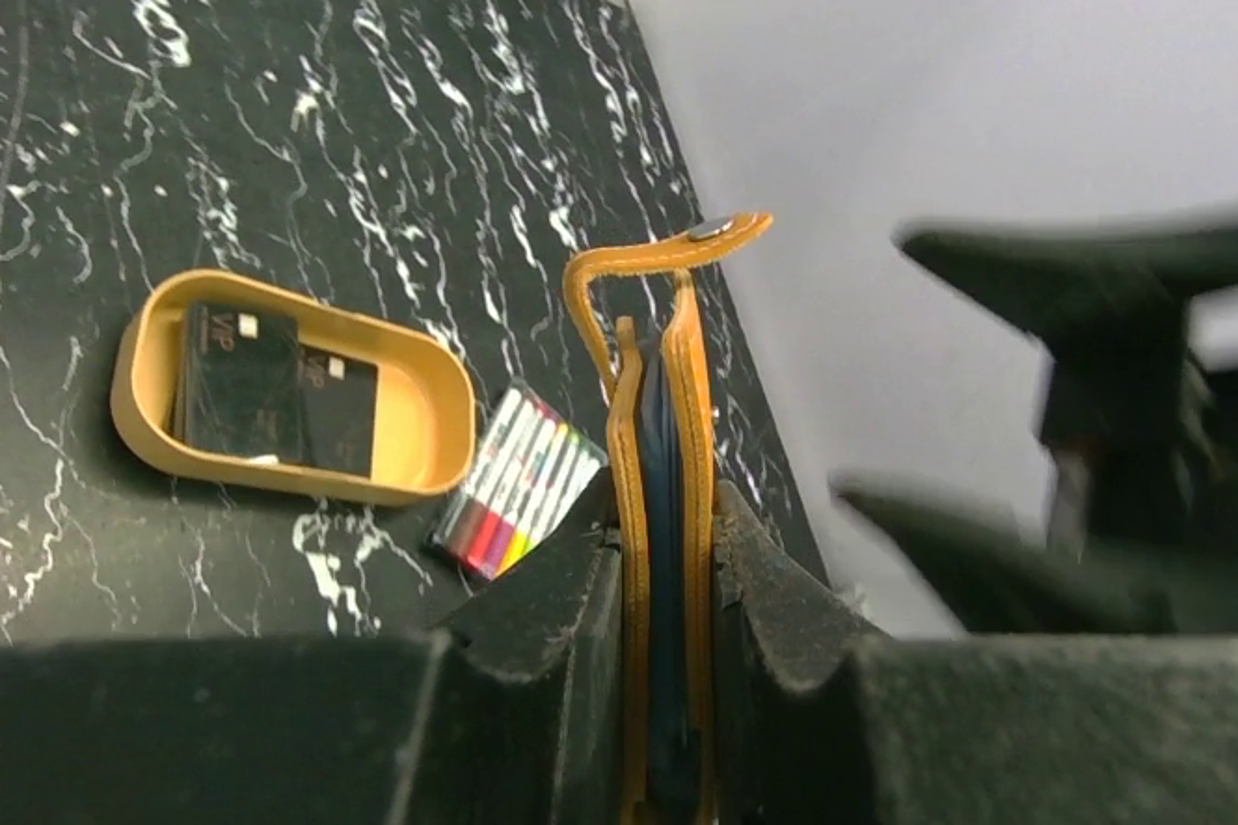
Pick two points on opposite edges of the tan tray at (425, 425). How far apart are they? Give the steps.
Physical span ≈ 19.5 cm
Opposite edges: (117, 361), (473, 414)
Span in pixels = √((473 − 117)² + (414 − 361)²) = 360 px
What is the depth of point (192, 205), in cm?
45.8
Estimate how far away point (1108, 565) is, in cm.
20.2
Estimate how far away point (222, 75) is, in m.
0.50
